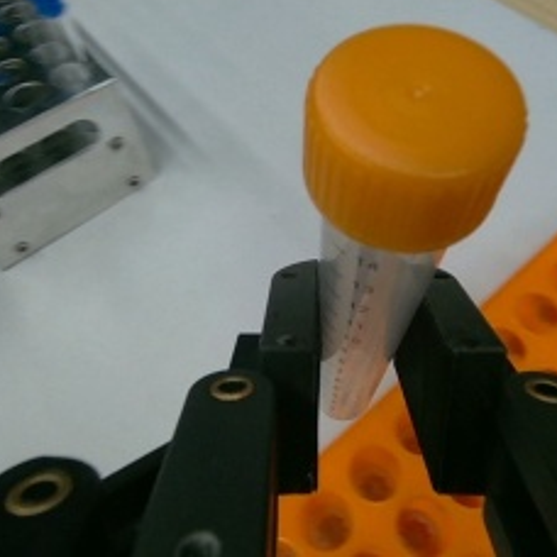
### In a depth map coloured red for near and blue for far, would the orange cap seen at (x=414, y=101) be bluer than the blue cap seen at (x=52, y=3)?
no

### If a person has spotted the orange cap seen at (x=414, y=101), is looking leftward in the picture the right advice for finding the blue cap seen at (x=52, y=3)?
yes

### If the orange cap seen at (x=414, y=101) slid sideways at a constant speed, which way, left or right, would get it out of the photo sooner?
right

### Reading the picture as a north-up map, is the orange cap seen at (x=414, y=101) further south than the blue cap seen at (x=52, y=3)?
yes

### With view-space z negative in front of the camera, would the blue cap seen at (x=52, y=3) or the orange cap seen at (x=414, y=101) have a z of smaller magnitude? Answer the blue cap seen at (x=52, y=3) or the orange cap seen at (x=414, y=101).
the orange cap

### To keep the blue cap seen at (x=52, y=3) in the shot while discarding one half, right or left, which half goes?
right

